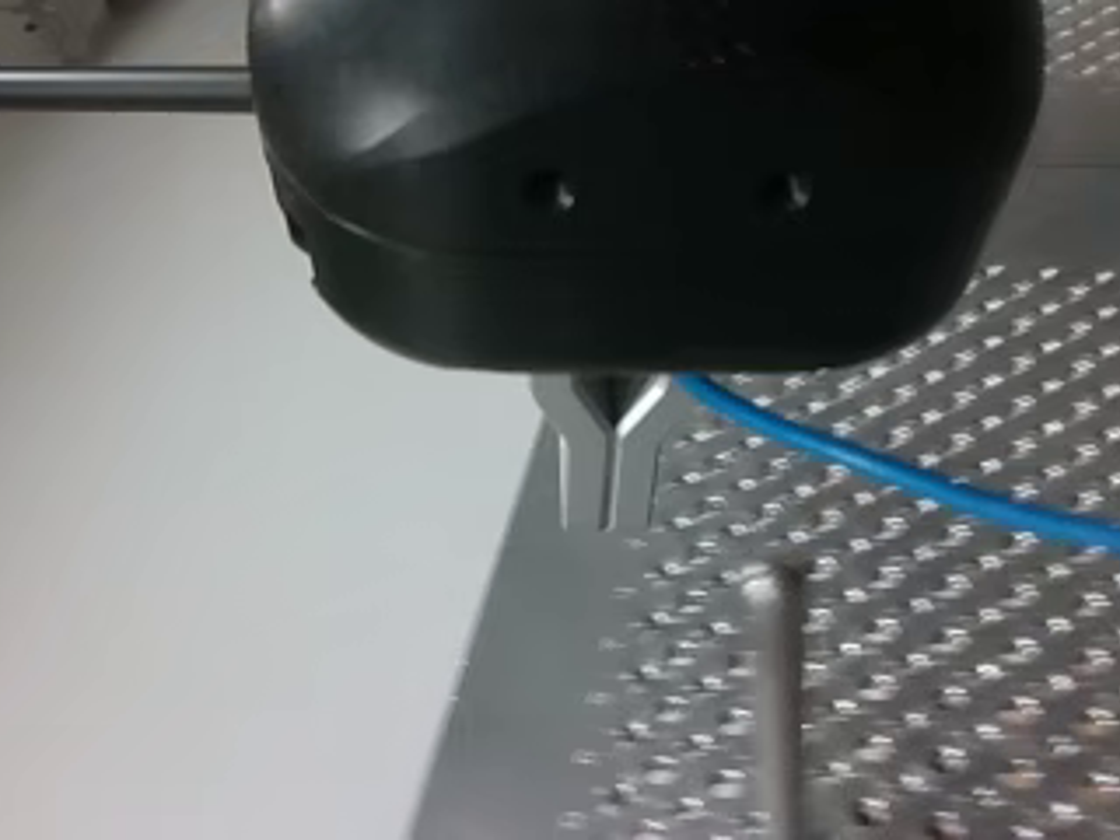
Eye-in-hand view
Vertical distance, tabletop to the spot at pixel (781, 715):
10.7 cm
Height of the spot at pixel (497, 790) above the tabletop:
0.0 cm
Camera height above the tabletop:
31.5 cm
